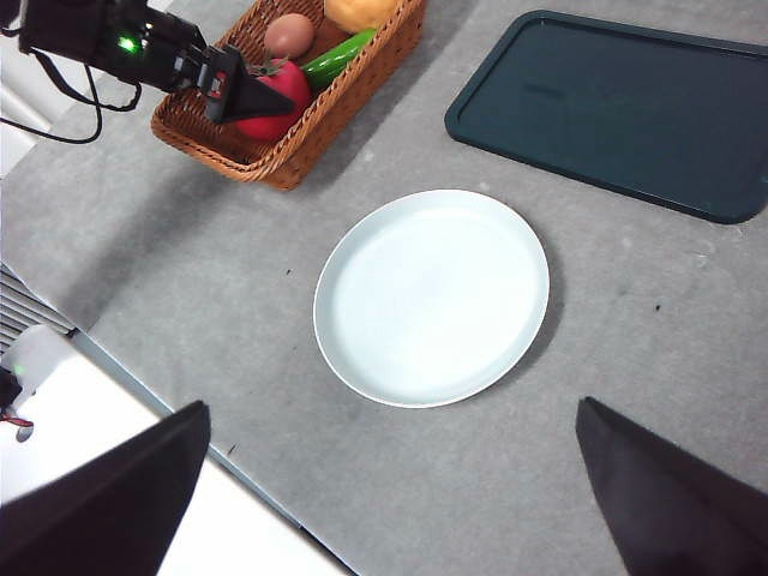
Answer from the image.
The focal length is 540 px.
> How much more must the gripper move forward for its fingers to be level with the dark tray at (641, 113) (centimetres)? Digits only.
35.7
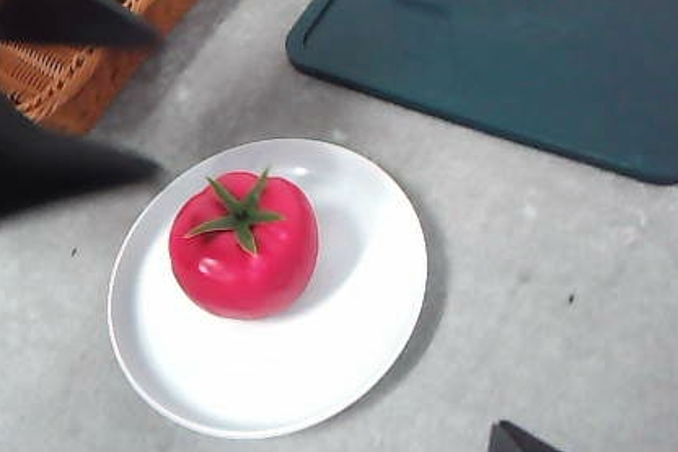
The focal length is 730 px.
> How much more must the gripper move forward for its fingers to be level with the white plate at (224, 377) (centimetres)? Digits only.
25.5
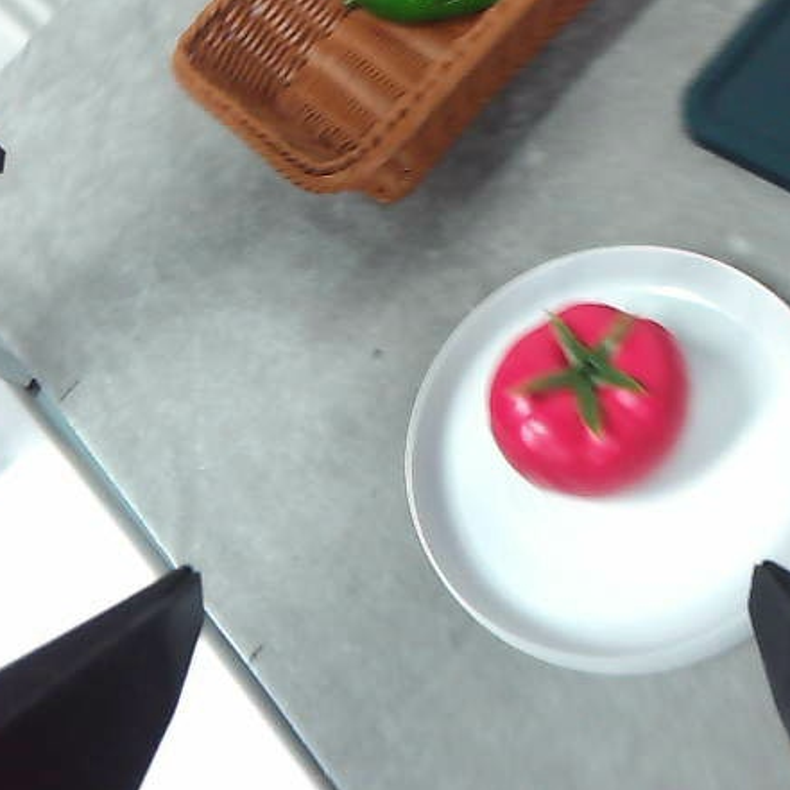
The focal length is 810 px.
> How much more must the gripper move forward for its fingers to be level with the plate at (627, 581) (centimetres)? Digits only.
17.7
